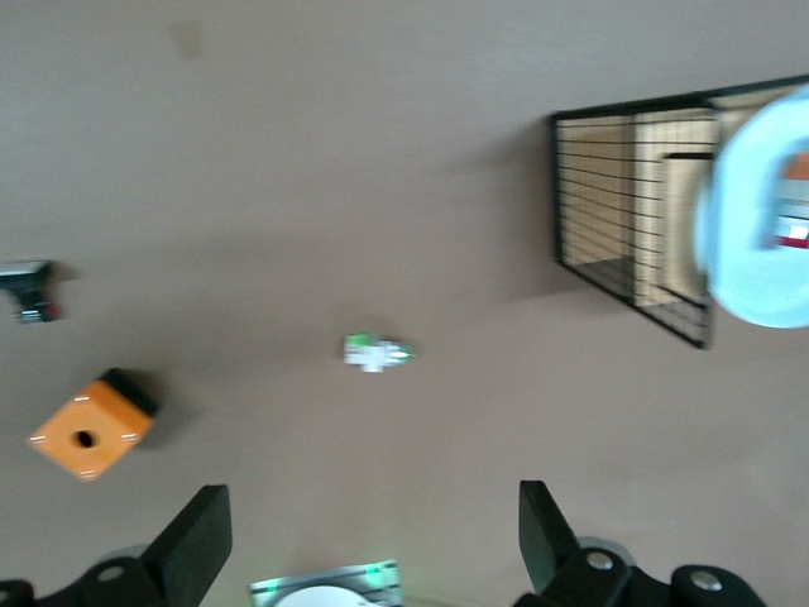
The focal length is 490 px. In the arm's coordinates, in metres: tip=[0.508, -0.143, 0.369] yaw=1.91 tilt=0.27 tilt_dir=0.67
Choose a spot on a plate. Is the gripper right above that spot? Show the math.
Plate: at (752, 253)
Spot straight below the gripper: (365, 247)
Gap right in the picture ≈ 0.311 m
Gap up in the picture ≈ 0.016 m
Picture right, in the arm's axes = (cos(yaw), sin(yaw)) = (cos(1.91), sin(1.91)) = (-0.333, 0.943)
Picture up, in the arm's axes = (-sin(yaw), cos(yaw)) = (-0.943, -0.333)
Move = gap right × picture right + gap up × picture up = 0.311 × (-0.333, 0.943) + 0.016 × (-0.943, -0.333) = (-0.119, 0.288) m
Goal = tip + move = (0.508, -0.143) + (-0.119, 0.288) = (0.389, 0.145) m
Distance to move = √((-0.119)² + 0.288²) = 0.312 m
Lined up (within 0.02 m)? 0.312 ≥ 0.02, so no
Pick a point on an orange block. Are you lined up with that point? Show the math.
Orange block: at (90, 428)
Spot straight below the gripper: (365, 247)
Gap right in the picture ≈ -0.278 m
Gap up in the picture ≈ -0.152 m
Picture right, in the arm's axes = (cos(yaw), sin(yaw)) = (cos(1.91), sin(1.91)) = (-0.333, 0.943)
Picture up, in the arm's axes = (-sin(yaw), cos(yaw)) = (-0.943, -0.333)
Move = gap right × picture right + gap up × picture up = -0.278 × (-0.333, 0.943) + (-0.152) × (-0.943, -0.333) = (0.236, -0.212) m
Goal = tip + move = (0.508, -0.143) + (0.236, -0.212) = (0.744, -0.355) m
Distance to move = √(0.236² + (-0.212)²) = 0.317 m
Lined up (within 0.02 m)? 0.317 ≥ 0.02, so no
